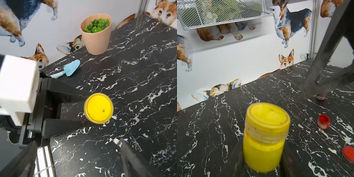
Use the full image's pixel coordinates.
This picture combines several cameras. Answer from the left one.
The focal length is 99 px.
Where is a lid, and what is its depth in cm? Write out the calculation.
Pixel: (98, 108)
Edge pixels: (83, 108), (113, 108)
Apparent span = 113 - 83 = 30 px
Real span ≈ 3.4 cm
Distance = focal length · real span / apparent span = 99 · 3.4 / 30 = 11.2 cm
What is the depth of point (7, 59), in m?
0.066
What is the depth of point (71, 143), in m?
0.336
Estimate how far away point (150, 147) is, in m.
0.279
